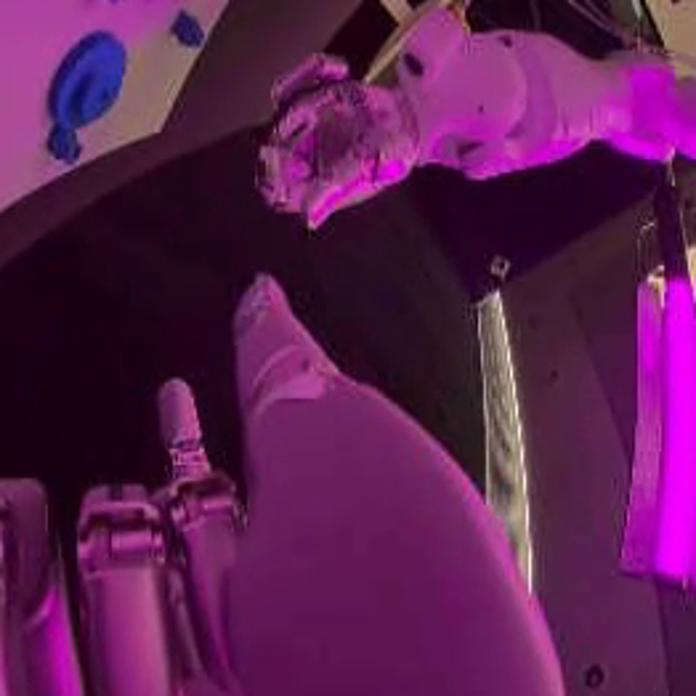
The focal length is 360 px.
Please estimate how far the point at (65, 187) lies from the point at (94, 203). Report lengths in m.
about 0.062 metres
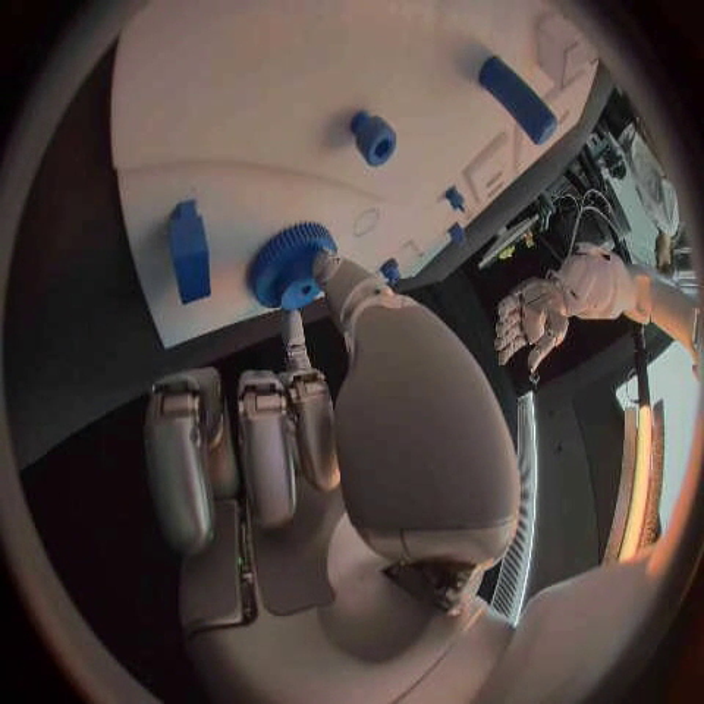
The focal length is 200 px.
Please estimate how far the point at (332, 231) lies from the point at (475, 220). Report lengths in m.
about 0.318 metres
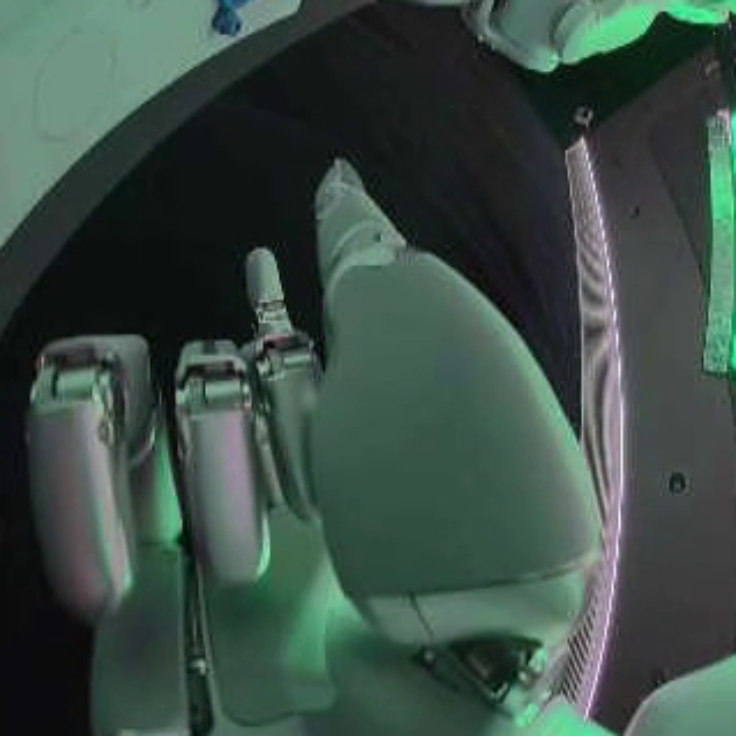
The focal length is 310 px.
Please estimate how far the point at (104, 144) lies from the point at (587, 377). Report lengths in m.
about 1.822 metres
